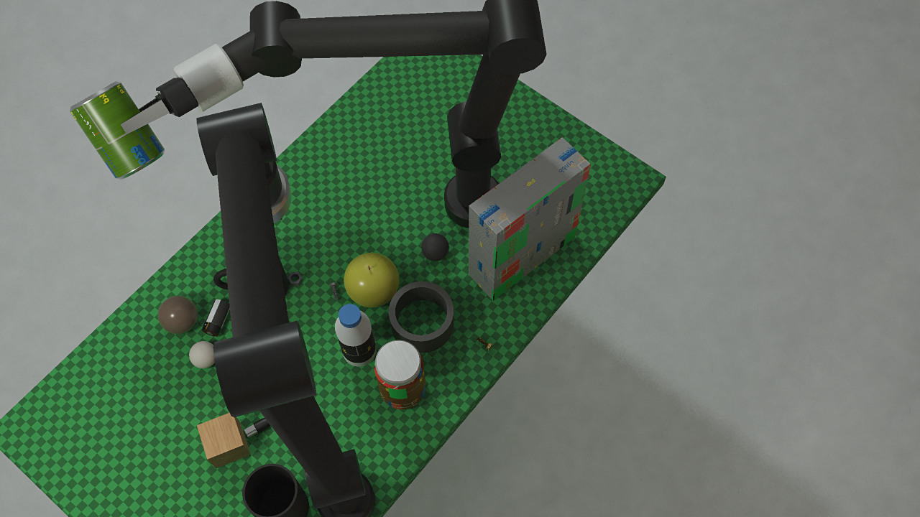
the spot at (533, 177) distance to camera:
1.33 metres.
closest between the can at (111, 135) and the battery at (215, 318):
The can.
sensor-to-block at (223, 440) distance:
1.34 metres.
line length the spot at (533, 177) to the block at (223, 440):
0.56 metres.
